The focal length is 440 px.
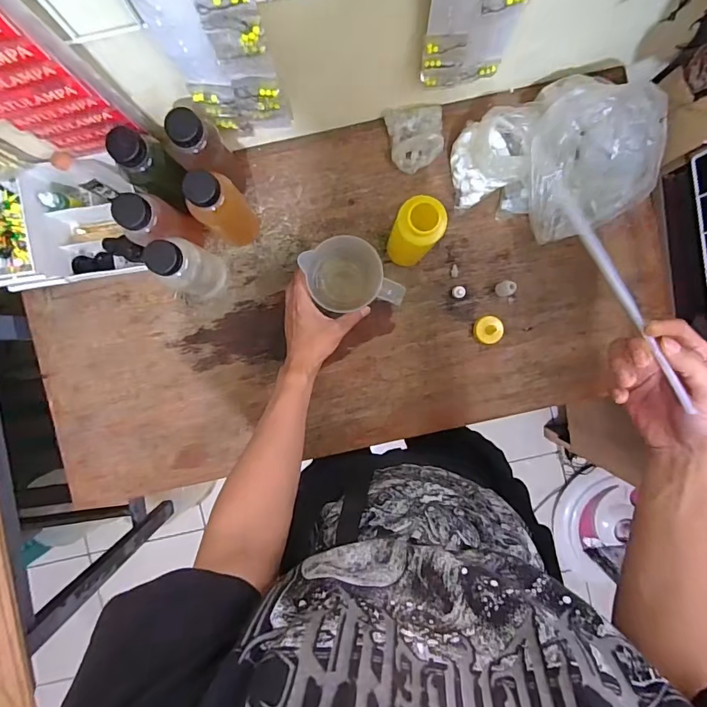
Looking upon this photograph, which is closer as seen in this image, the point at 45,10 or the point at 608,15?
the point at 45,10

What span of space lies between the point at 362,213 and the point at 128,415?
48.9cm

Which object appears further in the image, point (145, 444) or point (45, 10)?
point (145, 444)

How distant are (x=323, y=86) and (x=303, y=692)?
2.132 ft

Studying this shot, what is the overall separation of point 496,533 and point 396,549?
0.136 metres

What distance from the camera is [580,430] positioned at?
1226 mm

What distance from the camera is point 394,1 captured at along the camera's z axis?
1.703ft

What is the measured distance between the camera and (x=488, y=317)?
2.284 ft

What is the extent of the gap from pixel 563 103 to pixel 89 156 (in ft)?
2.097

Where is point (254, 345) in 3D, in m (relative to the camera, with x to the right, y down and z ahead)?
(-0.158, -0.013, 0.707)

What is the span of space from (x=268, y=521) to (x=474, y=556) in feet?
0.717

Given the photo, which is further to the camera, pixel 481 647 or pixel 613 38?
pixel 613 38

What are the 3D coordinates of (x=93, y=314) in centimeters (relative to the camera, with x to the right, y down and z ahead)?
(-41.1, -6.1, 70.2)

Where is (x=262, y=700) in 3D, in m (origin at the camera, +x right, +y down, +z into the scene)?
(-0.049, 0.188, 0.240)

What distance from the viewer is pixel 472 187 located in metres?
0.661

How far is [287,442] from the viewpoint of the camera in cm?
52.8

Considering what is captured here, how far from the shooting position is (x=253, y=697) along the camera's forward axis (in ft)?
0.792

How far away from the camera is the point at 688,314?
77.7 cm

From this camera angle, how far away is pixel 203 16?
14.36 inches

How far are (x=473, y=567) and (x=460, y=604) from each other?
0.089ft

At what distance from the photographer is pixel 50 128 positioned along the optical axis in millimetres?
486

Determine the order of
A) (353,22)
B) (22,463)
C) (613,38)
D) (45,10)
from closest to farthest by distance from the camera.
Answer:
1. (45,10)
2. (353,22)
3. (613,38)
4. (22,463)

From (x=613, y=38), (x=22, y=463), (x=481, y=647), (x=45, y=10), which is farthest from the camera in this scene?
(x=22, y=463)
